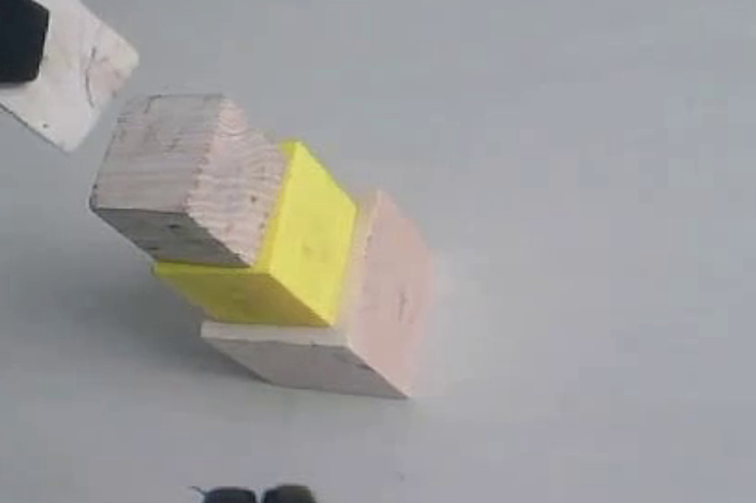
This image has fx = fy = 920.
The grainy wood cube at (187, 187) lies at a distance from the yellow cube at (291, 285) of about 6.9 centimeters.
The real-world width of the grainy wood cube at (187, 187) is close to 6.8 centimeters.
